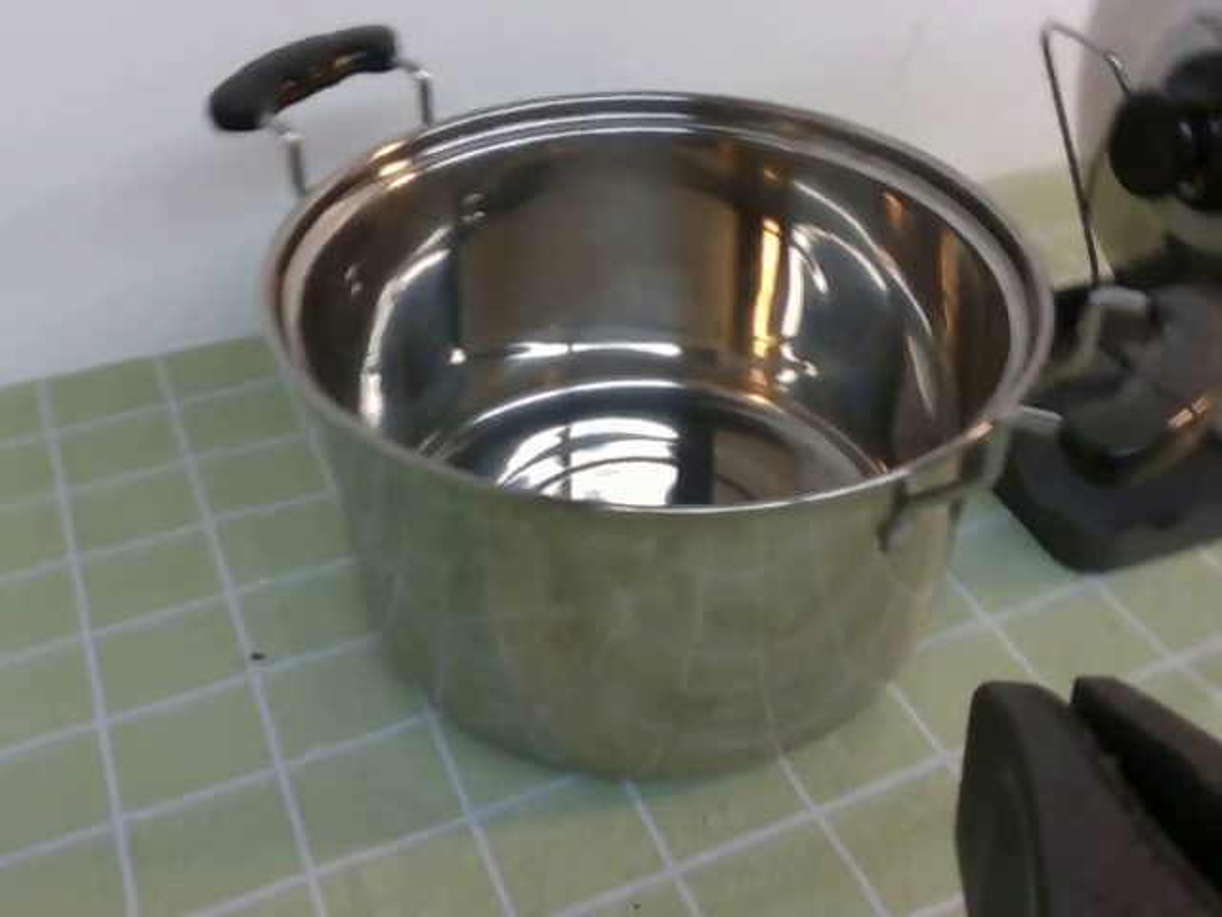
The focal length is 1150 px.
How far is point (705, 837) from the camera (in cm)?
36.2
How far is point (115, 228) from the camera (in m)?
0.513
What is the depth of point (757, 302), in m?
0.468
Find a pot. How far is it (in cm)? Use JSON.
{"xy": [663, 371], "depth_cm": 49.4}
